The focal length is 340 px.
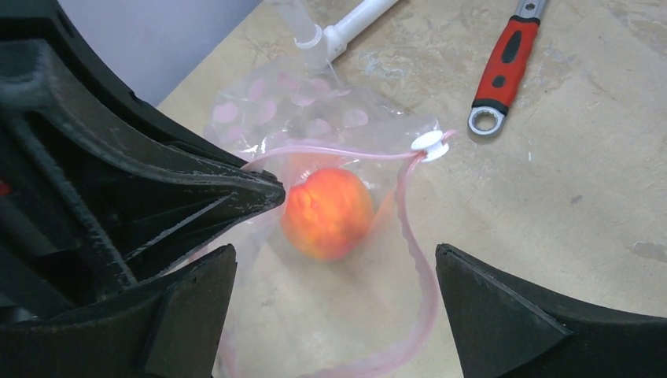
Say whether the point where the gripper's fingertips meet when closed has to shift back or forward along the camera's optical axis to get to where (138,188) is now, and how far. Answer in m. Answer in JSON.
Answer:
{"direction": "back", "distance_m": 0.024}

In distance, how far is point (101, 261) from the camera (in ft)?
0.391

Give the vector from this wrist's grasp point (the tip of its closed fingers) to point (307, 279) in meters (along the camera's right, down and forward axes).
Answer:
(-0.031, 0.061, 0.200)

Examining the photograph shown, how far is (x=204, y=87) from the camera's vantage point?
1.586 ft

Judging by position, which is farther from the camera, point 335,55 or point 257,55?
point 257,55

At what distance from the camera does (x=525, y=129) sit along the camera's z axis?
1.059 ft

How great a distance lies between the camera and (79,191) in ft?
0.320

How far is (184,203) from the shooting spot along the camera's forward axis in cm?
14.3

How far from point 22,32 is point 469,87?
0.350 metres

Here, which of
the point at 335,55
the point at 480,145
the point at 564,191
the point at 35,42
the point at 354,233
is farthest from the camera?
the point at 335,55

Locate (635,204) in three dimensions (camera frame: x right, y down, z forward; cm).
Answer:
(24.2, 0.9, 27.6)

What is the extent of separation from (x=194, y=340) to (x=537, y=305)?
9.5 cm

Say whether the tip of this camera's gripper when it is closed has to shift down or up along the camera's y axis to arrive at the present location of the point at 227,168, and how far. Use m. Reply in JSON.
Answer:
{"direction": "up", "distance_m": 0.037}

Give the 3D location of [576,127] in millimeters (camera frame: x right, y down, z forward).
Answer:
(216, -60, 308)

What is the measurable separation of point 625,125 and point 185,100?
516 mm

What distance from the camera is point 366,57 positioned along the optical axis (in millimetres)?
407

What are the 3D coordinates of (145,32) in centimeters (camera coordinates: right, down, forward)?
(-26.1, -21.7, 45.5)

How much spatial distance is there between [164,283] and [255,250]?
288 millimetres

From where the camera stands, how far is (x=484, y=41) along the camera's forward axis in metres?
0.363

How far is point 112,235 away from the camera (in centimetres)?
12.4

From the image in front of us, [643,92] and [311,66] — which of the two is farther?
[311,66]

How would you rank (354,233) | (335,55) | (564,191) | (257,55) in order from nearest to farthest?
(354,233) < (564,191) < (335,55) < (257,55)

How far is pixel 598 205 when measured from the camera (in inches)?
11.19

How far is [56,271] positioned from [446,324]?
27.7 centimetres

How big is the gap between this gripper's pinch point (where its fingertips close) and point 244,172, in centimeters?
5.6

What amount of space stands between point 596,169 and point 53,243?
364 millimetres

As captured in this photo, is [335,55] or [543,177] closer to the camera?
[543,177]
